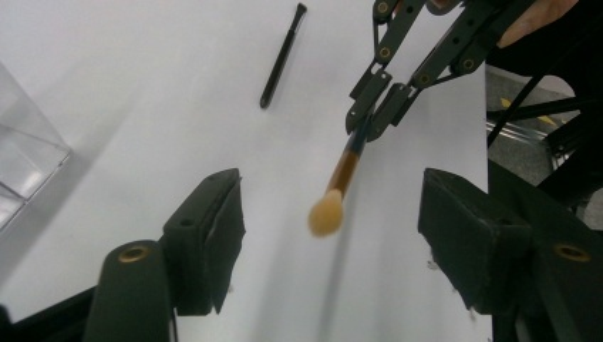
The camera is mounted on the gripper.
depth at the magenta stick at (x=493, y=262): Not in the image.
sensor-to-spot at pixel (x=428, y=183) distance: 9.3cm.
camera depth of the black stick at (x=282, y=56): 28.8cm.
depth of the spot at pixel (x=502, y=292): 6.9cm.
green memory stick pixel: No green memory stick in view.
